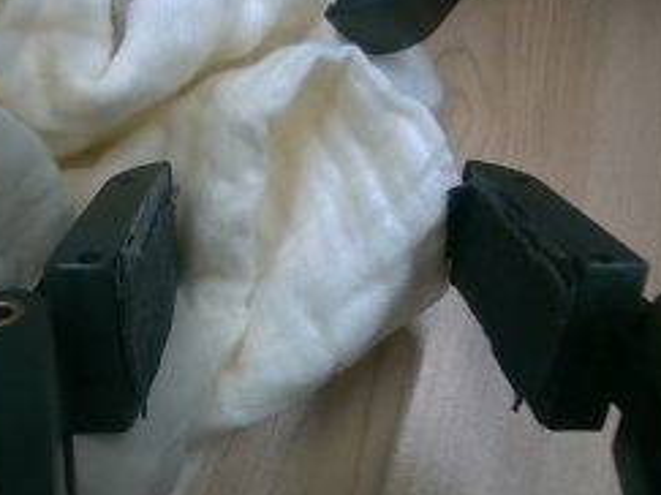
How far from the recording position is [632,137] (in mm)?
149

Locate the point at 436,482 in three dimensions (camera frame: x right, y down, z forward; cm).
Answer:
(1.8, 4.2, 10.9)

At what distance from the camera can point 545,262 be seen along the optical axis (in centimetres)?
7.5

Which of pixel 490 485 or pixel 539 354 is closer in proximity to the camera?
pixel 539 354

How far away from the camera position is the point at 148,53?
0.088 m

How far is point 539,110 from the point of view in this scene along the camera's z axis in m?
0.146

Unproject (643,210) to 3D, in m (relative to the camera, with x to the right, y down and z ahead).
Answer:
(0.071, -0.009, 0.141)

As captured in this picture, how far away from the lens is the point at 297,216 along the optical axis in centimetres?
9.0

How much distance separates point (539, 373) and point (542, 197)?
2.6cm

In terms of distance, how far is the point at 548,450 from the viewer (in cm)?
11.6

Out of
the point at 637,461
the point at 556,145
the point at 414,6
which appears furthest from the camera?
the point at 556,145

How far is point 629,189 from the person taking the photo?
143 mm

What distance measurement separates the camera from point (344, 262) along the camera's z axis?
8.7cm

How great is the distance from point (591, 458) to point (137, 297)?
0.092m

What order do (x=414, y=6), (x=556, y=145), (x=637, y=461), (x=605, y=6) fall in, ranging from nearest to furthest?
(x=637, y=461), (x=414, y=6), (x=556, y=145), (x=605, y=6)

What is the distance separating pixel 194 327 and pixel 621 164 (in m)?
0.111

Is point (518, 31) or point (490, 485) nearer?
point (490, 485)

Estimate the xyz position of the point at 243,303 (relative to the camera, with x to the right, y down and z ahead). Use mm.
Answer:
(-13, 8, 89)

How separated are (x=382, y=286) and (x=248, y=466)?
41 millimetres

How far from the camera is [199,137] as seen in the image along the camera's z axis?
0.297ft

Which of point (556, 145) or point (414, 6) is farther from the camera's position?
point (556, 145)

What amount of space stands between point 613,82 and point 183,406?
133 millimetres

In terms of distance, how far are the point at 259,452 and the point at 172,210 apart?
0.150 feet
